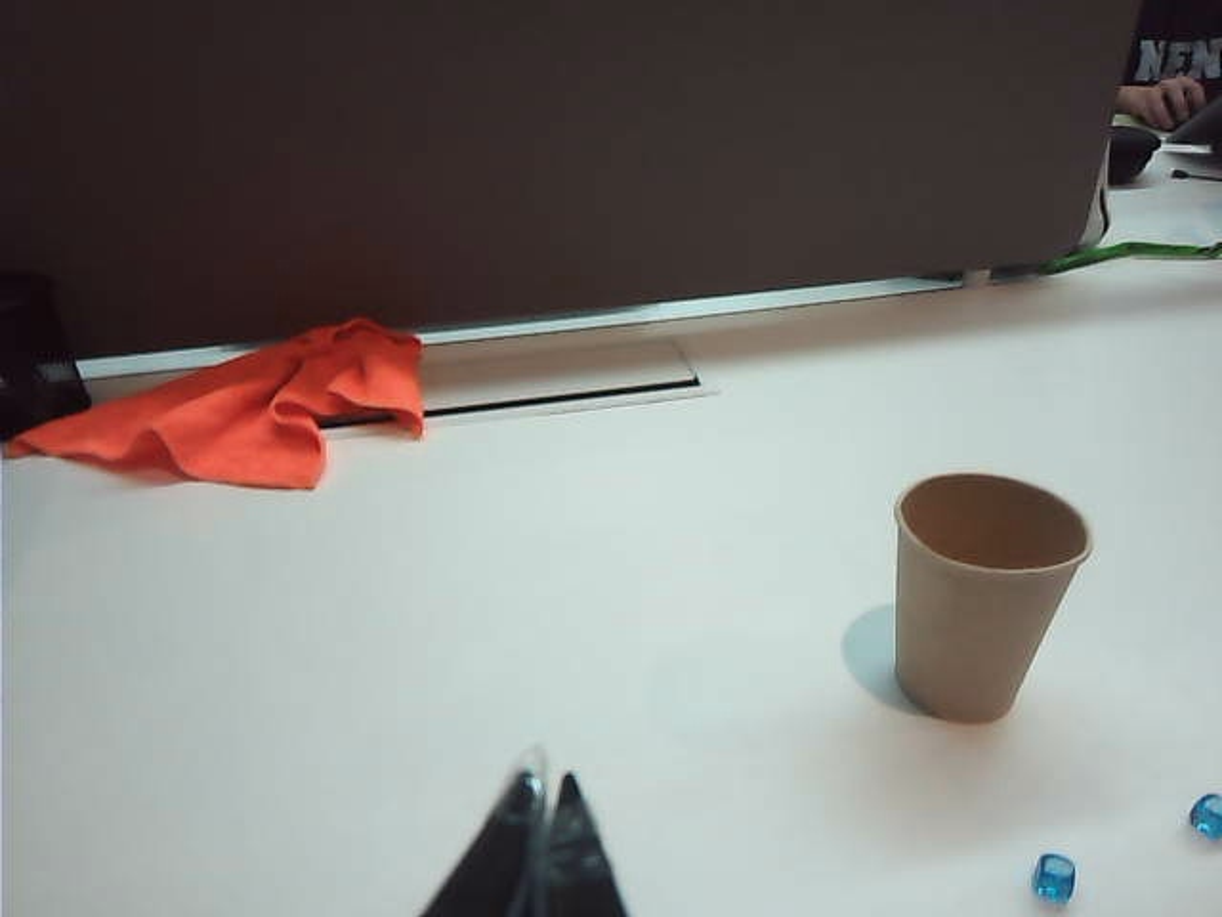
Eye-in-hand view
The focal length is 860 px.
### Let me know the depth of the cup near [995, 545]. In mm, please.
The cup near [995, 545] is at a depth of 394 mm.

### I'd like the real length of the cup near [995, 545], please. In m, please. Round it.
The longest side of the cup near [995, 545] is approximately 0.11 m.

